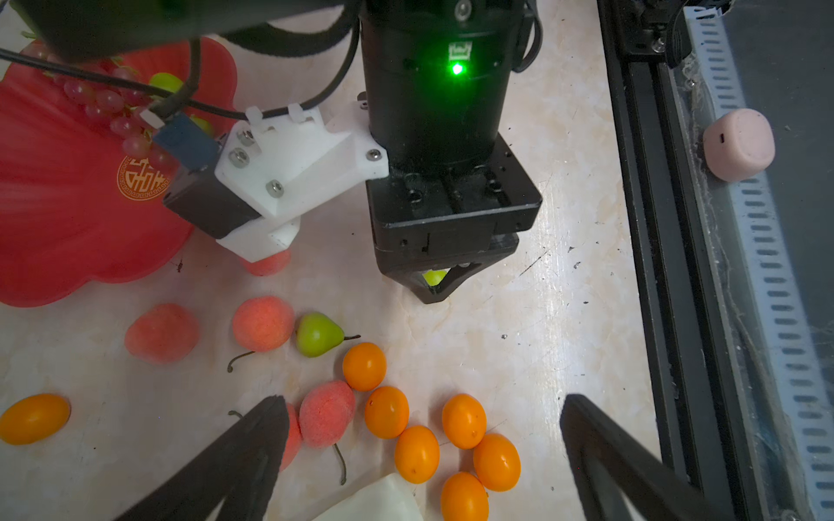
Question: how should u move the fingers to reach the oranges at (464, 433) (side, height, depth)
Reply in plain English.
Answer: Should be 3.1 cm to the right, 11.1 cm down and 6.4 cm forward.

